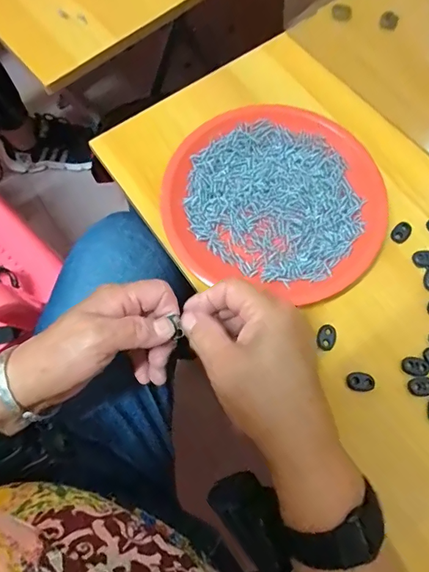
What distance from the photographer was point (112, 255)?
388 mm

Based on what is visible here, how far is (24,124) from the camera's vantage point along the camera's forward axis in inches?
33.30

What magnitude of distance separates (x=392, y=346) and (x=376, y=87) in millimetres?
266

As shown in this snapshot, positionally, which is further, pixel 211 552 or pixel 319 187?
pixel 319 187

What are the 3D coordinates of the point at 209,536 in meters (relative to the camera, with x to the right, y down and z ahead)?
(-0.004, 0.207, 0.354)

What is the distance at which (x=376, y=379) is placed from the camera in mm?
354

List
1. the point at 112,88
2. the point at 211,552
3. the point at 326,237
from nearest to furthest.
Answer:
1. the point at 211,552
2. the point at 326,237
3. the point at 112,88

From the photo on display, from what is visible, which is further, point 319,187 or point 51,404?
point 319,187

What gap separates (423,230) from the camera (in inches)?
15.43

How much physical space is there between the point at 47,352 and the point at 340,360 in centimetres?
22.9

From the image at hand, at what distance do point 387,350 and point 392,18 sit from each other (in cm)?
36.0

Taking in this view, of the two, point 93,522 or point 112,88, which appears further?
point 112,88

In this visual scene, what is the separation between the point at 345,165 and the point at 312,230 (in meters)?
0.07

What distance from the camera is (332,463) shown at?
23.7 cm

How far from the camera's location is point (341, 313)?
37.0 centimetres

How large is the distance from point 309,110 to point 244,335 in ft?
0.86

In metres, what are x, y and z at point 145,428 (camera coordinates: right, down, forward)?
(-0.065, 0.133, 0.403)

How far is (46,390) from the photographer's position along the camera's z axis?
0.28 metres

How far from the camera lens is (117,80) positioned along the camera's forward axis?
1.06 meters

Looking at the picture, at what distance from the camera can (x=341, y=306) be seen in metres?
0.37

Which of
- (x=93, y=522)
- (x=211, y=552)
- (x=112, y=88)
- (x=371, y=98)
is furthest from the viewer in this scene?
(x=112, y=88)

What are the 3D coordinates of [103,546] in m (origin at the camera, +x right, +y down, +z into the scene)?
(-0.067, 0.156, 0.257)

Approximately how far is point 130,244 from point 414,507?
317mm
